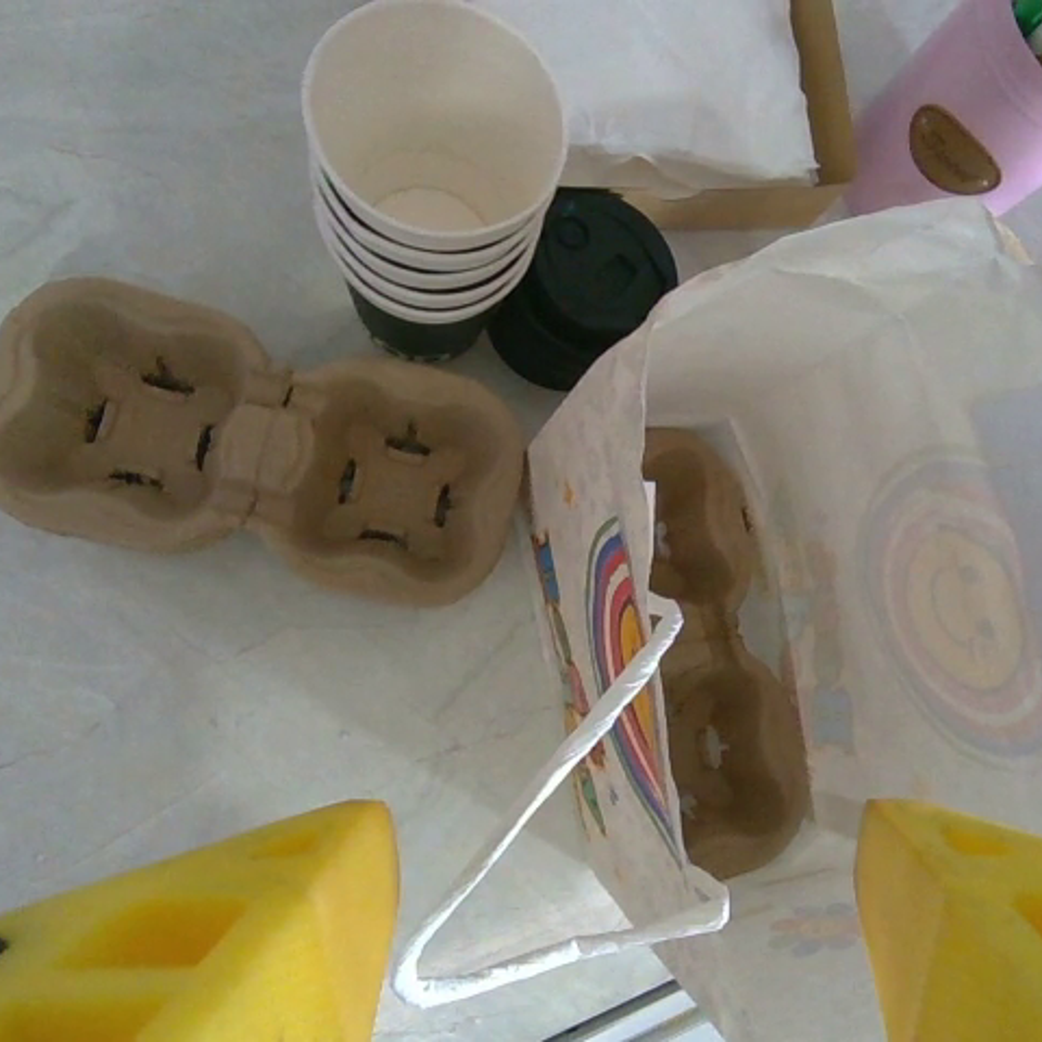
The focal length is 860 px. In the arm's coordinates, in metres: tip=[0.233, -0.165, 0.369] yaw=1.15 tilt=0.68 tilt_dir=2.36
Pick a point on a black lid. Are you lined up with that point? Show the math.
Black lid: pixel (604, 265)
Spot straight below the gripper: (429, 716)
Offset right in the image ≈ 0.071 m
Offset up in the image ≈ 0.214 m
Image right, in the arm's axes = (cos(yaw), sin(yaw)) = (cos(1.15), sin(1.15)) = (0.408, 0.913)
Image up, in the arm's axes = (-sin(yaw), cos(yaw)) = (-0.913, 0.408)
Move = offset right * image right + offset up * image up = 0.071 * (0.408, 0.913) + 0.214 * (-0.913, 0.408) = (-0.166, 0.152) m
New position = tip + move = (0.233, -0.165) + (-0.166, 0.152) = (0.067, -0.013) m
Length of the move = sqrt((-0.166)^2 + 0.152^2) = 0.225 m
Lined up (within 0.02 m)? 0.225 >= 0.02, so no
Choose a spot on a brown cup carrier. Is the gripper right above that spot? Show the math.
Brown cup carrier: pixel (133, 422)
Spot straight below the gripper: (429, 716)
Offset right in the image ≈ -0.138 m
Offset up in the image ≈ 0.133 m
Image right, in the arm's axes = (cos(yaw), sin(yaw)) = (cos(1.15), sin(1.15)) = (0.408, 0.913)
Image up, in the arm's axes = (-sin(yaw), cos(yaw)) = (-0.913, 0.408)
Move = offset right * image right + offset up * image up = -0.138 * (0.408, 0.913) + 0.133 * (-0.913, 0.408) = (-0.178, -0.072) m
New position = tip + move = (0.233, -0.165) + (-0.178, -0.072) = (0.055, -0.237) m
Length of the move = sqrt((-0.178)^2 + (-0.072)^2) = 0.192 m
Lined up (within 0.02 m)? 0.192 >= 0.02, so no
